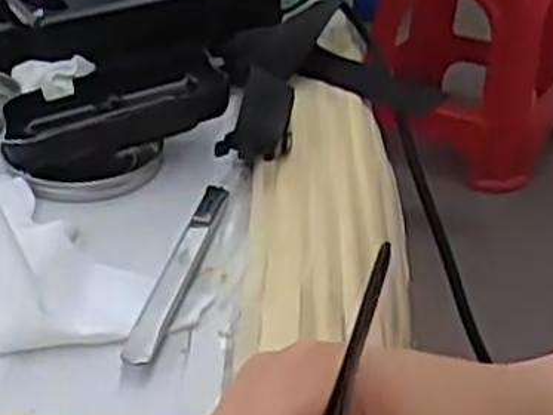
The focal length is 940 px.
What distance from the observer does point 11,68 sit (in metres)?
0.517

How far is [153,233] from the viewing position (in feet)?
1.338

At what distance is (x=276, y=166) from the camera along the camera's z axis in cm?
43.6

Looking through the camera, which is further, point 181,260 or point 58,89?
point 58,89

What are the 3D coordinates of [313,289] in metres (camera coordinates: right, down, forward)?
(0.014, 0.032, 0.375)

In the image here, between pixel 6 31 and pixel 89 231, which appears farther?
pixel 6 31

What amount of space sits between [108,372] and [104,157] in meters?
0.148

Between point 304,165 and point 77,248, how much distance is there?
0.394 feet

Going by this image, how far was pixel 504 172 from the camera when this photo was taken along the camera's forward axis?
202.9 centimetres

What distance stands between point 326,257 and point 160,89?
0.139 meters

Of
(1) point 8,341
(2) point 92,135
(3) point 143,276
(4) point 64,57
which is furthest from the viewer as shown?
(4) point 64,57

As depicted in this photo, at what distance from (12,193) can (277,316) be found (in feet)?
0.463

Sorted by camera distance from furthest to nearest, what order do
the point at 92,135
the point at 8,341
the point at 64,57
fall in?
the point at 64,57 → the point at 92,135 → the point at 8,341

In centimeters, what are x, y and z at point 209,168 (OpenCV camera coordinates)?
(-3.2, -1.9, 45.3)

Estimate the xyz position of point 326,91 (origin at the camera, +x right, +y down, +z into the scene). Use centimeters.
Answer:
(2.7, -6.4, 53.2)

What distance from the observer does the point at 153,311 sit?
0.356 m

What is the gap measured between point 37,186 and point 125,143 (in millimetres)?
50

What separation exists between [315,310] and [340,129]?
16.1 cm

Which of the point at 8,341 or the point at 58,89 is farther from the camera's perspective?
the point at 58,89

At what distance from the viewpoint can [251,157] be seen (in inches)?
17.83

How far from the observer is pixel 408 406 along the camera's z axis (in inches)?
8.43

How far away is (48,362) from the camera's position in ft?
1.100

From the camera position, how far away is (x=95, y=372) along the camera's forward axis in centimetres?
33.5
